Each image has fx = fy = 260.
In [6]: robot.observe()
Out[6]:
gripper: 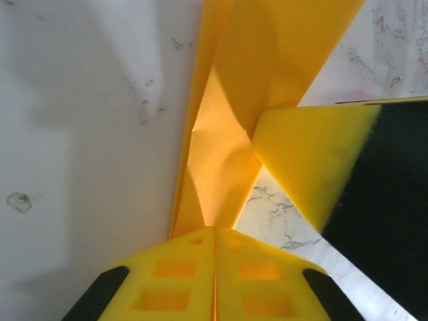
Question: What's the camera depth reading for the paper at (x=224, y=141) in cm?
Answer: Somewhere near 8.7 cm.

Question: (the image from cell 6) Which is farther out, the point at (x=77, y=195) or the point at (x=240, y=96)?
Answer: Probably the point at (x=240, y=96).

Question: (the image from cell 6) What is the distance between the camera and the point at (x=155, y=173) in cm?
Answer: About 7.7 cm.

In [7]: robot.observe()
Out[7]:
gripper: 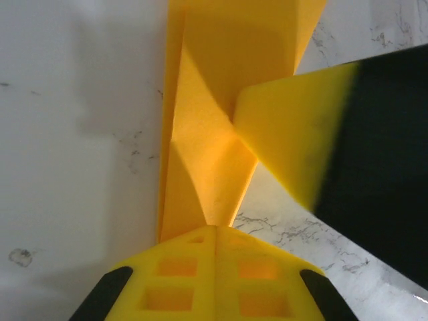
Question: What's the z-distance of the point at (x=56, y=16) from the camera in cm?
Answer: Maybe 6.2 cm.

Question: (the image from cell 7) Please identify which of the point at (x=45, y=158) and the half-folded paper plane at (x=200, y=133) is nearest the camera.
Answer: The closer one is the point at (x=45, y=158).

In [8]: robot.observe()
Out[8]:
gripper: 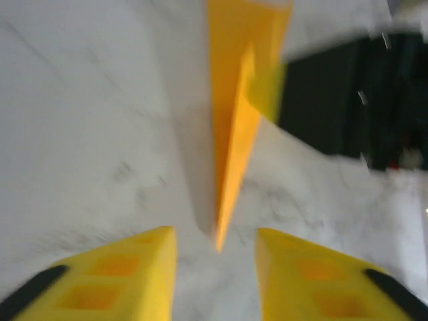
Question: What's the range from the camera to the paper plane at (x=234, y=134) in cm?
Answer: Maybe 20.0 cm.

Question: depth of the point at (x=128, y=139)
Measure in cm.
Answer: Roughly 16.4 cm.

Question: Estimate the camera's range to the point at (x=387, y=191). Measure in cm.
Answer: The depth is 33.0 cm.

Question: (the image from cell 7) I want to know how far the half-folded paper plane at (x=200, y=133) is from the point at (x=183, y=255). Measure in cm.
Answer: Estimated: 3.7 cm.

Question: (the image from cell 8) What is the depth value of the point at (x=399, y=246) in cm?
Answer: 34.6 cm.

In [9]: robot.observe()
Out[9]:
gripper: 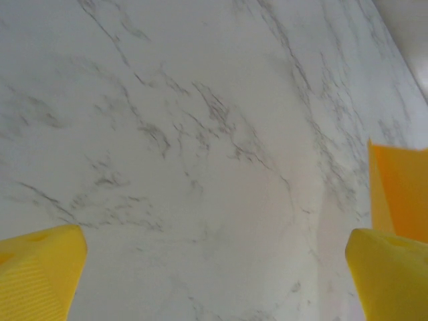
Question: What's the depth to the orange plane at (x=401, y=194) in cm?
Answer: 20.5 cm.

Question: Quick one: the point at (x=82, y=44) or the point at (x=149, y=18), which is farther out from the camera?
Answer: Probably the point at (x=149, y=18).

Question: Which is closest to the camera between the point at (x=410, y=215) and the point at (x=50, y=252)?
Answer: The point at (x=50, y=252), by the look of it.

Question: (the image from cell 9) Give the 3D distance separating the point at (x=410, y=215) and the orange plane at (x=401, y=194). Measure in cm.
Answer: 1.8 cm

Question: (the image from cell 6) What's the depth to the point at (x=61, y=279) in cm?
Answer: 6.7 cm, roughly.

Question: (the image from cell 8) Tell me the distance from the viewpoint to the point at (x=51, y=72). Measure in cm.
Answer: Its depth is about 14.2 cm.

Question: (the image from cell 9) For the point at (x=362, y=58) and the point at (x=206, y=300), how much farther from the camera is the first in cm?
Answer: The point at (x=362, y=58) sits 17.5 cm further back.

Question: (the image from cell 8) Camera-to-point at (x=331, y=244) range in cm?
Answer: The camera is 27.0 cm from the point at (x=331, y=244).

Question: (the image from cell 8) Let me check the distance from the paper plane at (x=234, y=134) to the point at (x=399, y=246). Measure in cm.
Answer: It comes to 30.5 cm.

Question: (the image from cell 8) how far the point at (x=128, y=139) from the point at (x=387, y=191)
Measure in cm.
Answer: Best guess: 32.5 cm.

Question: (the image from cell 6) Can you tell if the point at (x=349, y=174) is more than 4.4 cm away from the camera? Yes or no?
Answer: Yes.

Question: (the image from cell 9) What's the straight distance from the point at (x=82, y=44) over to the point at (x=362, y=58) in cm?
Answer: Around 36.0 cm, point to point.

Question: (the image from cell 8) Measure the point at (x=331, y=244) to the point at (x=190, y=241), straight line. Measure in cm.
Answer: I get 16.5 cm.

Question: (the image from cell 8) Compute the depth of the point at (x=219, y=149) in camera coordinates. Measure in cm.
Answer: Somewhere near 19.8 cm.

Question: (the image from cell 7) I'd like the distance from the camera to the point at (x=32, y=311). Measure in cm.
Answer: That's 6.7 cm.

